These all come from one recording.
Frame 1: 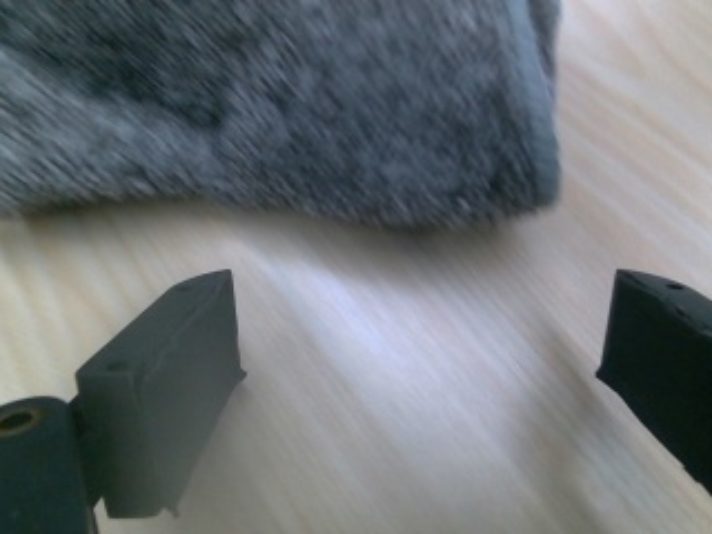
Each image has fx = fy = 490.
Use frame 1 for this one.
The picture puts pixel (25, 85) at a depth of 14.8 cm.
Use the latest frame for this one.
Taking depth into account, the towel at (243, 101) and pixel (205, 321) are 8.0 cm apart.
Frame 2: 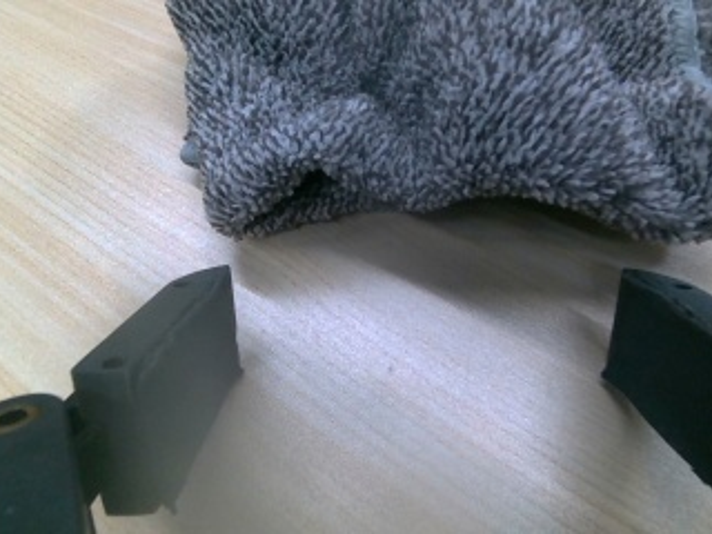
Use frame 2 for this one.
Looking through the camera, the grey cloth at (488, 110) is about 8.7 cm away.
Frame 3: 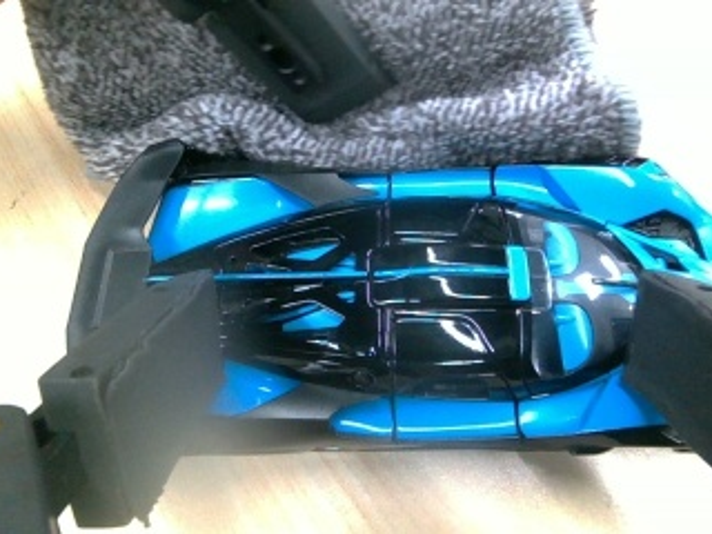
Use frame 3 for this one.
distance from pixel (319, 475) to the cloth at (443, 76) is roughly 9.8 cm
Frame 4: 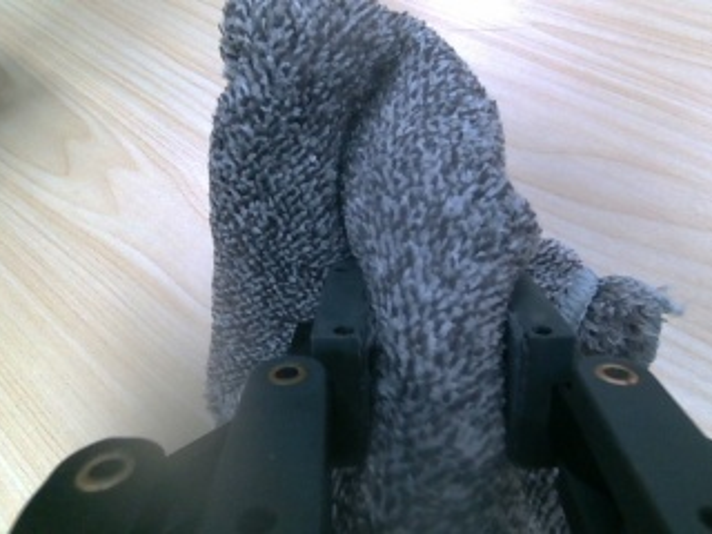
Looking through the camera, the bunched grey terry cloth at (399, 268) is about 8.1 cm away.
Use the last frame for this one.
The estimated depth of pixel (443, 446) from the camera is 7.7 cm.
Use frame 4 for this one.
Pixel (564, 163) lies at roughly 18.9 cm from the camera.
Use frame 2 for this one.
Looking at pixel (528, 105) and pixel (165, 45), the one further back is pixel (165, 45).
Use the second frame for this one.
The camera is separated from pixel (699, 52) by 10.8 cm.
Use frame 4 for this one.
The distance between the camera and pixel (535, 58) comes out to 21.3 cm.
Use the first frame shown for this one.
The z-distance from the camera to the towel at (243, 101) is 13.7 cm.
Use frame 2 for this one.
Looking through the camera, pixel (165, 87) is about 14.7 cm away.
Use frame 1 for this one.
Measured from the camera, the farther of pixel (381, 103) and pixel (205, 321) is pixel (381, 103).
